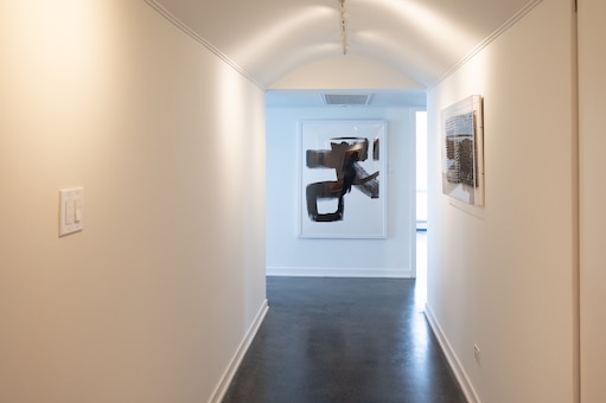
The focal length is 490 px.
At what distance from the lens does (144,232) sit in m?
1.93

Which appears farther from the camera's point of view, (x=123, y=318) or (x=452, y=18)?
(x=452, y=18)

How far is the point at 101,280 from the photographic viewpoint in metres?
1.57

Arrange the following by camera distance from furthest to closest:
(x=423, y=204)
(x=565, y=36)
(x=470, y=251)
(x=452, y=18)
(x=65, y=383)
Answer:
(x=423, y=204) > (x=470, y=251) > (x=452, y=18) > (x=565, y=36) > (x=65, y=383)

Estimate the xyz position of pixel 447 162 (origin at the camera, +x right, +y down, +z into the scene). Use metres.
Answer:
(1.09, -0.29, 3.61)

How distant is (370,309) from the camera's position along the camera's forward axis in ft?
16.4

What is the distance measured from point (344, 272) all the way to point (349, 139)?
5.81ft

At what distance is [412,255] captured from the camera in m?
6.39

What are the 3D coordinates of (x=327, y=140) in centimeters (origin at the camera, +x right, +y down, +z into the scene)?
(33, -80, 641)

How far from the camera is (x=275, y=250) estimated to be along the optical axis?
21.7 ft

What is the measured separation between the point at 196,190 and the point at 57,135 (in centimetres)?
125

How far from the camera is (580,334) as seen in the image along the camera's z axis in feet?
5.10

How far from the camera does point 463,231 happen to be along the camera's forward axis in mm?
3234

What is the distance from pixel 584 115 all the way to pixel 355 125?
4.89m

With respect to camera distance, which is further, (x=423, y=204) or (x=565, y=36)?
(x=423, y=204)

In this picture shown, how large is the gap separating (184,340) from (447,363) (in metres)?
2.09

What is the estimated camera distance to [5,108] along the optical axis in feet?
3.79

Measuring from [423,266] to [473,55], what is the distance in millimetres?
4719

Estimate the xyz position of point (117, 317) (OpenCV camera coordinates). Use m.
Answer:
(-0.64, 0.40, 1.69)

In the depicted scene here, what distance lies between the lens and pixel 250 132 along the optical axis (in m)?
4.07

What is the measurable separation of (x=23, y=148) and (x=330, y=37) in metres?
2.93

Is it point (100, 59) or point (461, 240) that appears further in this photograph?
point (461, 240)

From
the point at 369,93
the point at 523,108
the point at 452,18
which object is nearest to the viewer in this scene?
the point at 523,108
